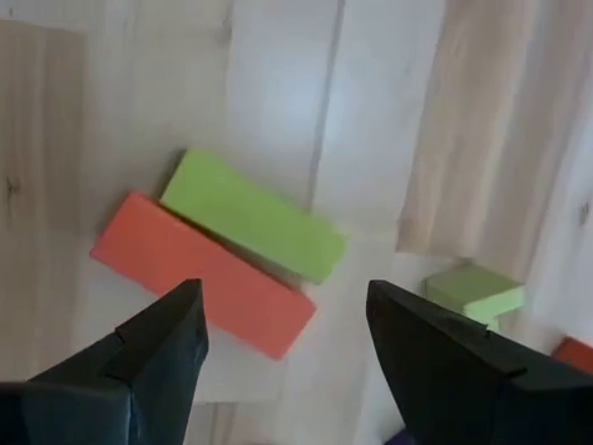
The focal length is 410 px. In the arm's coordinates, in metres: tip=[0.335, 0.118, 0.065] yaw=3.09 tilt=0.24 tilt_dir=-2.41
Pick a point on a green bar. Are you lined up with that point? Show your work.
Green bar: at (252, 217)
Where the gripper would land: (256, 250)
Gap right in the image ≈ -0.002 m
Gap up in the image ≈ 0.013 m
Image right, in the arm's axes = (cos(yaw), sin(yaw)) = (cos(3.09), sin(3.09)) = (-0.999, 0.052)
Image up, in the arm's axes = (-sin(yaw), cos(yaw)) = (-0.052, -0.999)
Move = gap right · image right + gap up · image up = -0.002 · (-0.999, 0.052) + 0.013 · (-0.052, -0.999) = (0.001, -0.013) m
Goal = tip + move = (0.335, 0.118) + (0.001, -0.013) = (0.336, 0.105) m
Distance to move = √(0.001² + (-0.013)²) = 0.013 m
Lined up (within 0.02 m)? 0.013 < 0.02, so yes
